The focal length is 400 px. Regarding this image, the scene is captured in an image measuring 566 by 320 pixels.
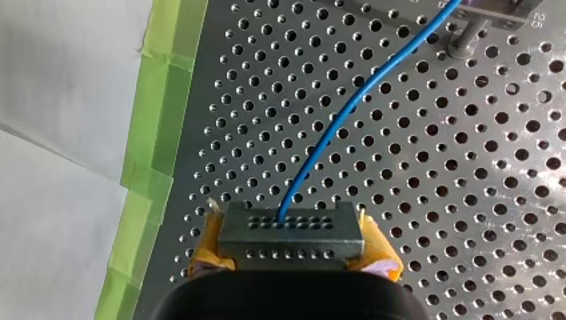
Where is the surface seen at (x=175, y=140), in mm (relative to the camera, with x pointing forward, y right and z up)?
(349, -95, 27)

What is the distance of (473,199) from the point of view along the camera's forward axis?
0.289m

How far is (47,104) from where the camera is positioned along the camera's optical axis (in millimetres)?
387

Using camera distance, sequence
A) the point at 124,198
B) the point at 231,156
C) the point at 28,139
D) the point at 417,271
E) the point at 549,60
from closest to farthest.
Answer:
the point at 549,60 < the point at 417,271 < the point at 231,156 < the point at 124,198 < the point at 28,139

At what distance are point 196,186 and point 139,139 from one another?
0.225 feet

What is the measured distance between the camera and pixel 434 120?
0.287 metres

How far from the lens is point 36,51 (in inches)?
15.04

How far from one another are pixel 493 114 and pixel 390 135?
0.226 feet

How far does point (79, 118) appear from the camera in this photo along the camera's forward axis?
1.236ft

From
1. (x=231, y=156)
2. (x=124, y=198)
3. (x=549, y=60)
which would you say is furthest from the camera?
(x=124, y=198)

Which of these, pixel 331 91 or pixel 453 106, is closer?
pixel 453 106

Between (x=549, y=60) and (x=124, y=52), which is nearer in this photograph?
(x=549, y=60)

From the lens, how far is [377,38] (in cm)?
29.1

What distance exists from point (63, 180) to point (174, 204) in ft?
0.411

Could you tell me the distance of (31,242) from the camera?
42.6 cm

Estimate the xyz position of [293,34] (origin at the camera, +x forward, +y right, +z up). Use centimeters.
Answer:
(31.2, 0.6, 10.7)

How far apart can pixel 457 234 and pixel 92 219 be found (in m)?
0.326

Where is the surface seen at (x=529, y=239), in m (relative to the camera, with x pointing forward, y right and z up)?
(0.280, 0.169, -0.047)

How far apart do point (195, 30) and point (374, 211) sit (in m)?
0.205

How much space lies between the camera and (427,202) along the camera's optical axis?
29.7cm

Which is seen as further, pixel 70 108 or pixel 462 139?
pixel 70 108

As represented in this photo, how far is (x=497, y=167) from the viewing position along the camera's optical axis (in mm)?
280

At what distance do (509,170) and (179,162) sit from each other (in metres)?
0.257
